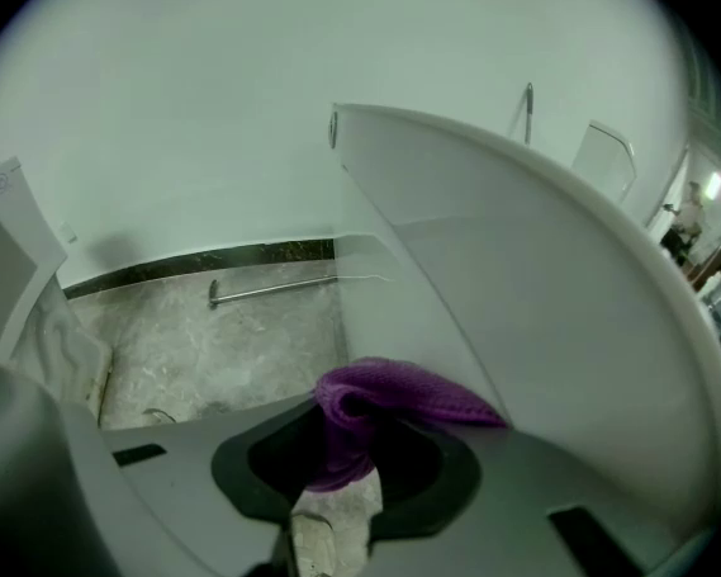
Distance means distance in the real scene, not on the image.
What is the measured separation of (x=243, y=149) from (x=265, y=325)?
0.53 m

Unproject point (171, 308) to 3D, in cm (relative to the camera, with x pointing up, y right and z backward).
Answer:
(-6.4, -69.4, -52.1)

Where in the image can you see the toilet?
(546, 345)

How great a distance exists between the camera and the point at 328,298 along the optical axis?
64.6cm

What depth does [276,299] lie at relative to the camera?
2.010ft

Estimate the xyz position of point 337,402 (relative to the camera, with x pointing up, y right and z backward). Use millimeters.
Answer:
(-54, -10, -82)

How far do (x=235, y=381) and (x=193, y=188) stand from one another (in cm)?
60.0

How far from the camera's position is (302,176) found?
0.54 m

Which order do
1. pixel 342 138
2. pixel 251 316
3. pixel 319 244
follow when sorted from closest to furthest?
1. pixel 342 138
2. pixel 251 316
3. pixel 319 244

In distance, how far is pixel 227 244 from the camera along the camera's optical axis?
61.6cm

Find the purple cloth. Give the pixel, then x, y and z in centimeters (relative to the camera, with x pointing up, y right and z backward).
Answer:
(397,388), at (-4.9, 1.9, -8.7)

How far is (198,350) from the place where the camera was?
1.464ft

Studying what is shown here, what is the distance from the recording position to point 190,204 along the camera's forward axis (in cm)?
47.4

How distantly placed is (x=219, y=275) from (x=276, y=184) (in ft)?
1.40

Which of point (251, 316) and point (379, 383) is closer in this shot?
point (379, 383)

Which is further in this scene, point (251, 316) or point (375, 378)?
point (251, 316)

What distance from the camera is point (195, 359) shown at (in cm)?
42.7

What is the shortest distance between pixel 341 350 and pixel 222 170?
2.118 ft

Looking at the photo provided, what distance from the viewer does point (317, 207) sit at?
2.036 ft
